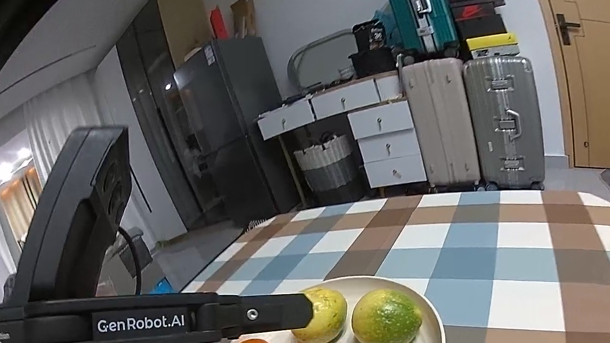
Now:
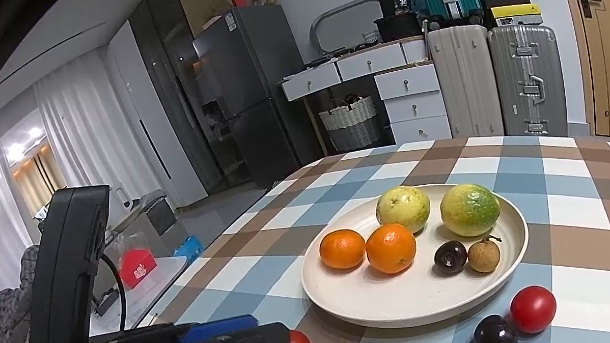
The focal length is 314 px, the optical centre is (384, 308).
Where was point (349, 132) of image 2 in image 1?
[323, 172]
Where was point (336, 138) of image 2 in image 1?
[311, 178]
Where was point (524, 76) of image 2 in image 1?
[499, 111]
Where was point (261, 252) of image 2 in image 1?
hidden
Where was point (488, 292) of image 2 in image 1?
out of view
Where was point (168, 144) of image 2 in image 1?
[149, 177]
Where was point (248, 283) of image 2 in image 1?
out of view
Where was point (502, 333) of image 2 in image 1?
out of view
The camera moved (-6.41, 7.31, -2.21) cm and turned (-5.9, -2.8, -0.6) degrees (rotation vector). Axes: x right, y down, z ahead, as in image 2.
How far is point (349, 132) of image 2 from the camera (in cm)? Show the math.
Match in image 1: (323, 172)
Lens distortion: too large to triangulate
Depth by eye ≈ 170.3 cm
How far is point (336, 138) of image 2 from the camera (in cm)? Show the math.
Match in image 1: (311, 178)
Lens distortion: too large to triangulate
Depth by eye ≈ 177.1 cm
